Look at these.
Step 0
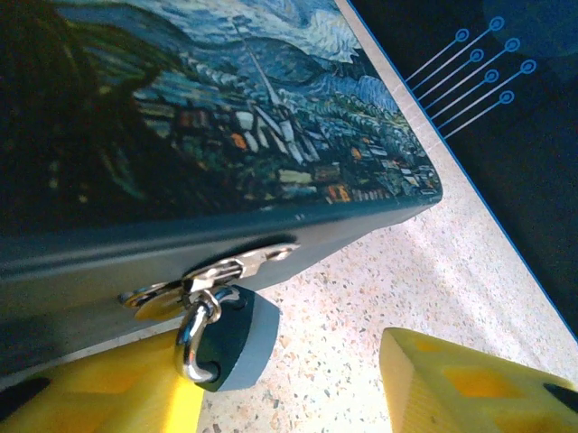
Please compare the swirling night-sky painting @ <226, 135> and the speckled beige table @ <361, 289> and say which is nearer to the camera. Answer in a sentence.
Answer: The nearer one is the swirling night-sky painting.
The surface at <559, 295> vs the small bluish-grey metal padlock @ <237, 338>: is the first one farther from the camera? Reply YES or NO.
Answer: YES
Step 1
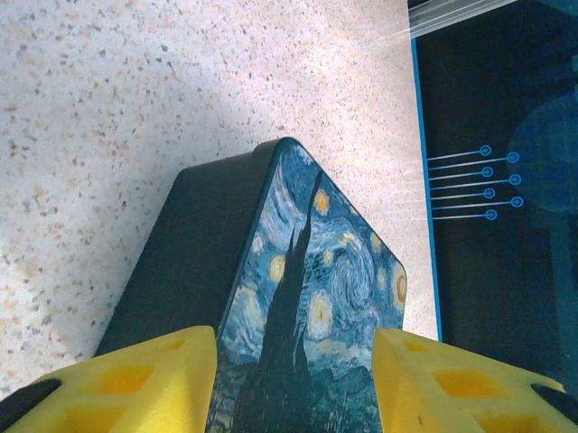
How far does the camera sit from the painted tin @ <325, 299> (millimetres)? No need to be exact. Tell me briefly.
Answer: Roughly 174 mm from the viewpoint.
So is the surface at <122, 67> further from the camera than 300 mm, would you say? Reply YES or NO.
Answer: NO
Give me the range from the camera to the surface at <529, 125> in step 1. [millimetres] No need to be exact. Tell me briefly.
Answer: Around 562 mm.
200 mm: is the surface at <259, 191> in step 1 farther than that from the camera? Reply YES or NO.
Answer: NO
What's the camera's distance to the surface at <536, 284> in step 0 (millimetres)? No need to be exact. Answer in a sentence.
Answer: It's 448 mm away.
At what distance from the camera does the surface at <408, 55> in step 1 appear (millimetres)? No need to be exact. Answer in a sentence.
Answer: I'd say 583 mm.
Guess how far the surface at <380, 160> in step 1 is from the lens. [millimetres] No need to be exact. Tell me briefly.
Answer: 445 mm, roughly.
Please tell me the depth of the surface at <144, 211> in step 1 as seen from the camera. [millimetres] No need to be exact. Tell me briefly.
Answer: Approximately 181 mm.
